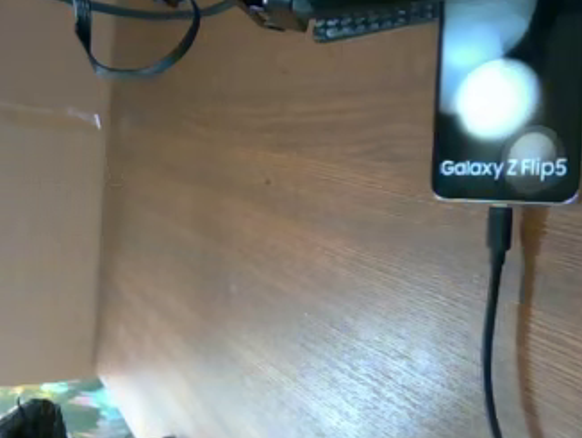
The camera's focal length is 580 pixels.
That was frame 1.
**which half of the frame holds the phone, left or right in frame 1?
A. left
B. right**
B.

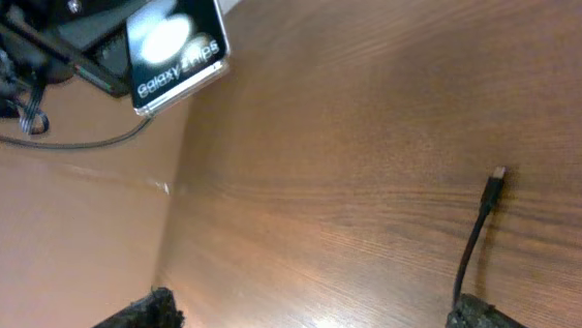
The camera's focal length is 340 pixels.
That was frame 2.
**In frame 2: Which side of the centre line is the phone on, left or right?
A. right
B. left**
B.

